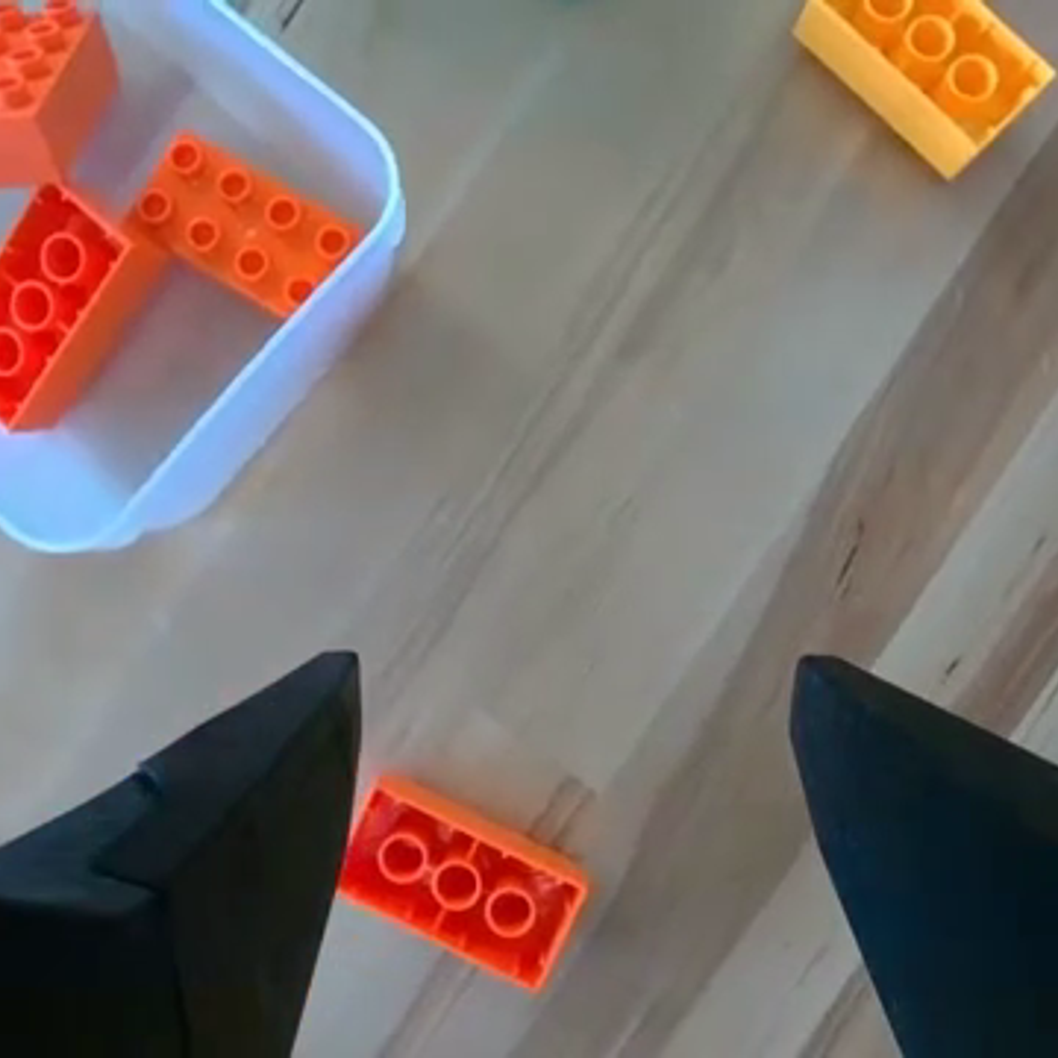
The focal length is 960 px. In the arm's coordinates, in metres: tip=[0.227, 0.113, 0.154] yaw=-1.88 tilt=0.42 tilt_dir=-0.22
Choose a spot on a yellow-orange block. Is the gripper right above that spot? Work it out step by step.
Yellow-orange block: at (941, 69)
Where the gripper would land: (566, 647)
Gap right in the image ≈ 0.106 m
Gap up in the image ≈ 0.161 m
Image right, in the arm's axes = (cos(yaw), sin(yaw)) = (cos(-1.88), sin(-1.88)) = (-0.304, -0.953)
Image up, in the arm's axes = (-sin(yaw), cos(yaw)) = (0.953, -0.304)
Move = gap right × image right + gap up × image up = 0.106 × (-0.304, -0.953) + 0.161 × (0.953, -0.304) = (0.121, -0.150) m
New position = tip + move = (0.227, 0.113) + (0.121, -0.150) = (0.348, -0.037) m
Length of the move = √(0.121² + (-0.150)²) = 0.193 m
Lined up (within 0.02 m)? 0.193 ≥ 0.02, so no
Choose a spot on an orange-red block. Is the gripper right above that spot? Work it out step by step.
Orange-red block: at (477, 886)
Where the gripper would land: (566, 647)
Gap right in the image ≈ -0.025 m
Gap up in the image ≈ -0.063 m
Image right, in the arm's axes = (cos(yaw), sin(yaw)) = (cos(-1.88), sin(-1.88)) = (-0.304, -0.953)
Image up, in the arm's axes = (-sin(yaw), cos(yaw)) = (0.953, -0.304)
Move = gap right × image right + gap up × image up = -0.025 × (-0.304, -0.953) + (-0.063) × (0.953, -0.304) = (-0.052, 0.043) m
New position = tip + move = (0.227, 0.113) + (-0.052, 0.043) = (0.175, 0.156) m
Length of the move = √((-0.052)² + 0.043²) = 0.067 m
Lined up (within 0.02 m)? 0.067 ≥ 0.02, so no
